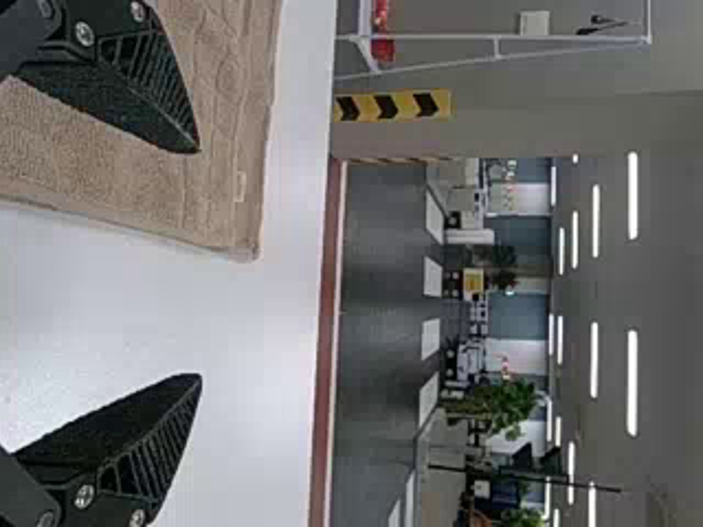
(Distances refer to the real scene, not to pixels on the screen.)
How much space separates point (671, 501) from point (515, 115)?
4.24 metres

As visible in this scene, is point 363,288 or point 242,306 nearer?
point 242,306

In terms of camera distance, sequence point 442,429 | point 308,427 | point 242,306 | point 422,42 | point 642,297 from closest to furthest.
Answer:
1. point 242,306
2. point 308,427
3. point 422,42
4. point 642,297
5. point 442,429

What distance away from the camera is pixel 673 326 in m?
4.34

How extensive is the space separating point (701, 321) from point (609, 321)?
10.896 feet

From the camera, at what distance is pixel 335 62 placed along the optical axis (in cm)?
226.9

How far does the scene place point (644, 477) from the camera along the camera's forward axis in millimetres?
5038

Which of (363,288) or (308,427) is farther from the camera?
(363,288)

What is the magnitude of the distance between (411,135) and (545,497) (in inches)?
491.83

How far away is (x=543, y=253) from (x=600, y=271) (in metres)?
3.55

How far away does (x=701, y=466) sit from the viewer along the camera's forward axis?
3.64 metres

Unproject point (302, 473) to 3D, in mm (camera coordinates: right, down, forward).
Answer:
(-61, 263, 603)

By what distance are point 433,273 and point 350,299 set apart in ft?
13.67

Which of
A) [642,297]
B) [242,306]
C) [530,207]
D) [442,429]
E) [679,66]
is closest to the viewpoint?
[242,306]

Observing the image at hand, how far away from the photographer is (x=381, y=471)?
449.2 cm

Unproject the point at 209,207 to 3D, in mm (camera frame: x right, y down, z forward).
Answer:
(-114, -45, 394)

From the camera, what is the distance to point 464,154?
279.7 centimetres

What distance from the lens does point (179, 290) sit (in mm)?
385

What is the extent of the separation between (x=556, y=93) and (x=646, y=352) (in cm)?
432.7

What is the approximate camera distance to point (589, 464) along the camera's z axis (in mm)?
7991

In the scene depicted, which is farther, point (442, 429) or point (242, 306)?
point (442, 429)

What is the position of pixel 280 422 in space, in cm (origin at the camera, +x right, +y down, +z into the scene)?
(-8.0, 18.1, 55.0)

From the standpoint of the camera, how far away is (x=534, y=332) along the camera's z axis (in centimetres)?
1129.2
